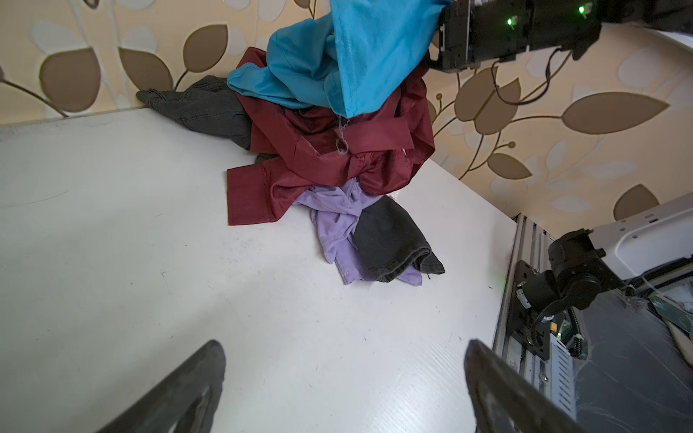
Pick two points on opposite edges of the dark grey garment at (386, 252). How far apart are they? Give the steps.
True span: about 10.4 cm
Opposite edges: (366, 266), (420, 230)
Span in pixels = sqrt((420 - 366)^2 + (266 - 230)^2) = 65 px
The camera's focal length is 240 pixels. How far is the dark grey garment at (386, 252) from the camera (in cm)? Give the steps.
Distance = focal length * true span / span in pixels = 240 * 10.4 / 65 = 38.4 cm
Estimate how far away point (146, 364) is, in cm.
23.1
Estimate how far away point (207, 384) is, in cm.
8.3
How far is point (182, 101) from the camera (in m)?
0.43
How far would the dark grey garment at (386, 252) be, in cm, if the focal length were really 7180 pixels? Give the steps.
Distance = focal length * true span / span in pixels = 7180 * 10.4 / 65 = 1148.8 cm
